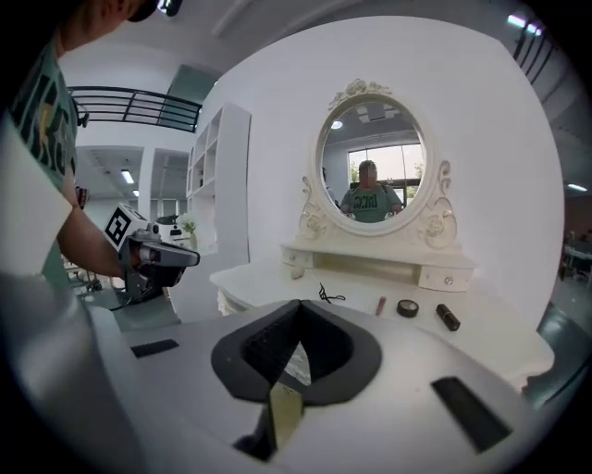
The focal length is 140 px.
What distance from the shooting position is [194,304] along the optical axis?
2.441 ft

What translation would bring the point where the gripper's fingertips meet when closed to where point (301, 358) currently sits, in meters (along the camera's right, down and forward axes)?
(0.014, 0.241, 0.161)

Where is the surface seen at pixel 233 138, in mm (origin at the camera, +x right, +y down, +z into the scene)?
(-496, -742, 893)

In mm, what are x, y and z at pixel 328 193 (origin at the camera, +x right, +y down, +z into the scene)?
(142, -190, 625)

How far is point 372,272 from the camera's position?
50.1cm

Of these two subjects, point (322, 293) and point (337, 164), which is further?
point (337, 164)

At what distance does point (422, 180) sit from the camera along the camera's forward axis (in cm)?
38.8

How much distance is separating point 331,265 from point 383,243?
23.9 centimetres

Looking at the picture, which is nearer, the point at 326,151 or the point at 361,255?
the point at 361,255

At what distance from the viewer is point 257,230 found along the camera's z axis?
99.1cm

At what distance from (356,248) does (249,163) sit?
3.268 feet

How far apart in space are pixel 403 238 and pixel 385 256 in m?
0.131

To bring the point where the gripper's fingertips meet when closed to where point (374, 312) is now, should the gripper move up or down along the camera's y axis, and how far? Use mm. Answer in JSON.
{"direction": "down", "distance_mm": 122}

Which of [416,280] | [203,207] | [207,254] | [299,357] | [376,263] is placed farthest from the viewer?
[203,207]

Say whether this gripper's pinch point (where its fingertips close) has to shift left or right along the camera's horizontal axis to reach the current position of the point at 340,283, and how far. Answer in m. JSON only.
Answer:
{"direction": "right", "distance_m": 0.146}

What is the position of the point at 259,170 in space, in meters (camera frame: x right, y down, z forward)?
(-0.275, -0.455, 0.923)

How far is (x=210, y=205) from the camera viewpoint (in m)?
1.406

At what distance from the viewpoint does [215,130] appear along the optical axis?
96.5 cm

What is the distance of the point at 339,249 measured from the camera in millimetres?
508

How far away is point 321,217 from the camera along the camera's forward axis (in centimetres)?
64.2

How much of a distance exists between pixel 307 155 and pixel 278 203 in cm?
31.8

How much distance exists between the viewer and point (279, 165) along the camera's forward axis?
31.12 inches

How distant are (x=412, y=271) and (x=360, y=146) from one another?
548mm

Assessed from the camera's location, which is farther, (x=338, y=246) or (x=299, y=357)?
(x=338, y=246)

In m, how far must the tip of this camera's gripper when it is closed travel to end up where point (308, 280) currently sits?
0.383

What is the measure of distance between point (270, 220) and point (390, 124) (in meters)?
0.817

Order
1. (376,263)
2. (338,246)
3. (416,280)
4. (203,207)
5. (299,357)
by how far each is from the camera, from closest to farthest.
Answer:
(299,357) < (416,280) < (376,263) < (338,246) < (203,207)
